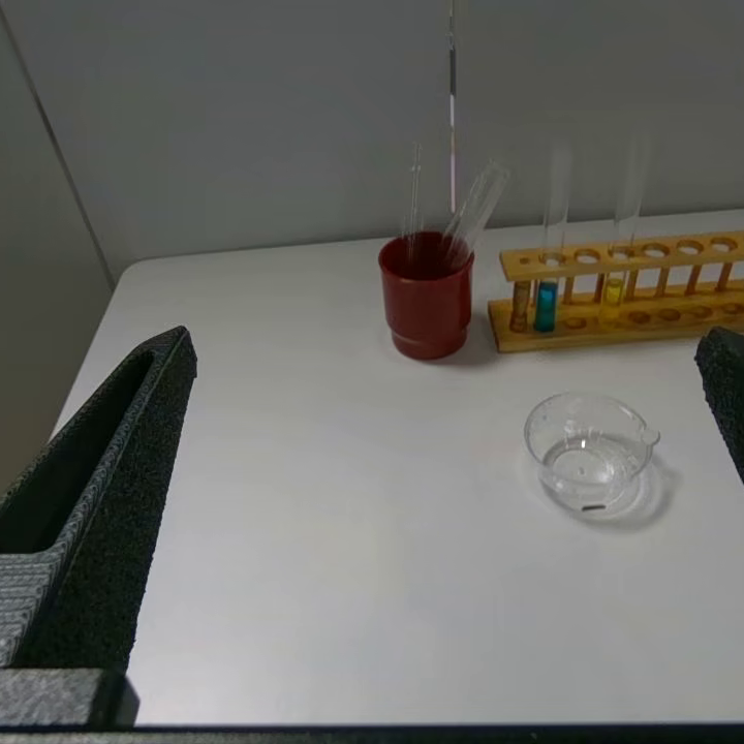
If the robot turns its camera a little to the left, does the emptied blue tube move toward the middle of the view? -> No.
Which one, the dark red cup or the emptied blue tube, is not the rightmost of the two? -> The dark red cup.
